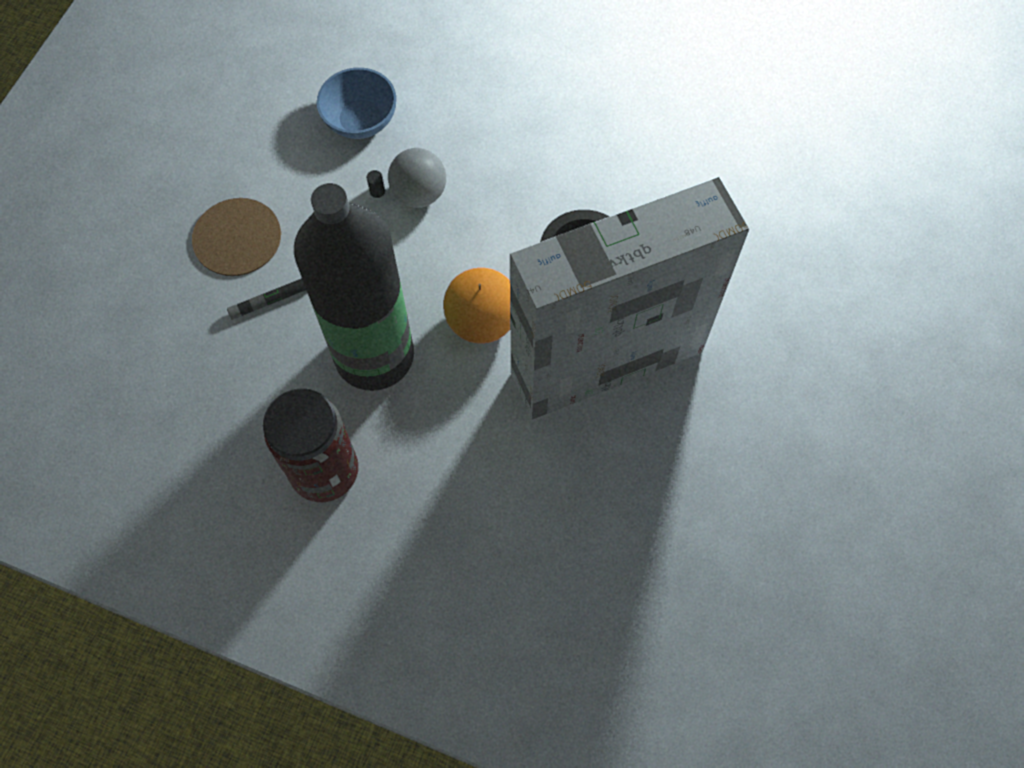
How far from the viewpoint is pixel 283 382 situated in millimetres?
1175

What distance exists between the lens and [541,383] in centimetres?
107.3

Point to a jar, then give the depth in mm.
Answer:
[310,445], 994 mm

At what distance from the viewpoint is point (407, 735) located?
103.5cm

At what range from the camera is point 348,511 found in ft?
3.67

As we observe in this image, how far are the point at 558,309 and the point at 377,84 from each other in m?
0.51

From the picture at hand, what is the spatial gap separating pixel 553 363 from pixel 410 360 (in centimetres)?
19.8

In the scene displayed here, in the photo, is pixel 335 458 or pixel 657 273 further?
pixel 335 458

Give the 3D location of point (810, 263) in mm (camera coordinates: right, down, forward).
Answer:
(336, -136, 1229)

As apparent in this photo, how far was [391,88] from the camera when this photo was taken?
4.201 ft

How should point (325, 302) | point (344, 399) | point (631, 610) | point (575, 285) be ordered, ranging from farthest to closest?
point (344, 399) → point (631, 610) → point (325, 302) → point (575, 285)

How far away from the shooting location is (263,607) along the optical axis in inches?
42.56

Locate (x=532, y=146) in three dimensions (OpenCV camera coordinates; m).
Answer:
(0.024, -0.281, 1.291)

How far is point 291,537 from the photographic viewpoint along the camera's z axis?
3.637ft

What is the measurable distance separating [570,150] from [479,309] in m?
0.28

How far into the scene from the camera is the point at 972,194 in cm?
126.3

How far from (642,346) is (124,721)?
1180mm

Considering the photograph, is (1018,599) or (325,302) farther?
(1018,599)

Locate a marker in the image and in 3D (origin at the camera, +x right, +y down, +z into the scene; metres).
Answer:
(266,299), at (-0.270, -0.093, 1.199)
